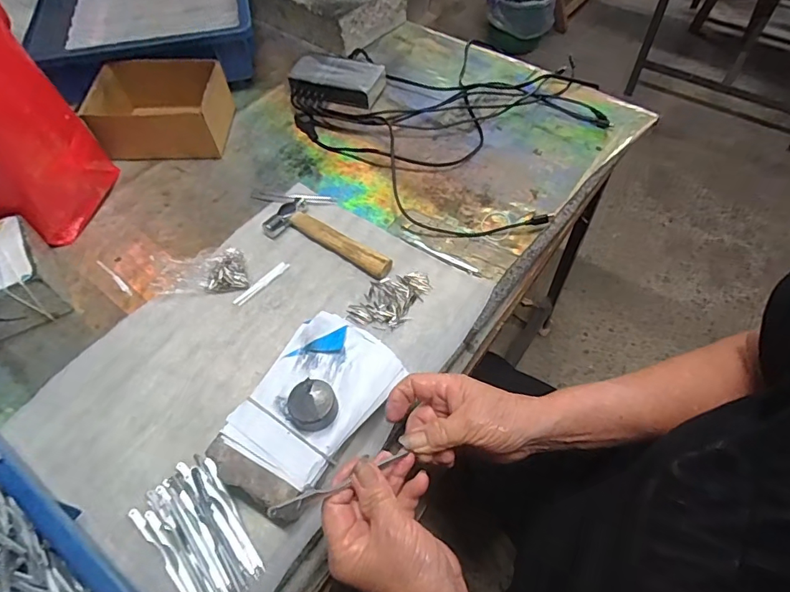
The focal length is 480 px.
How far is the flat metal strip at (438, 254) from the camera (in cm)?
56.0
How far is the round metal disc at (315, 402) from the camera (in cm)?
40.4
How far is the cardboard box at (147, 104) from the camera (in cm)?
64.4
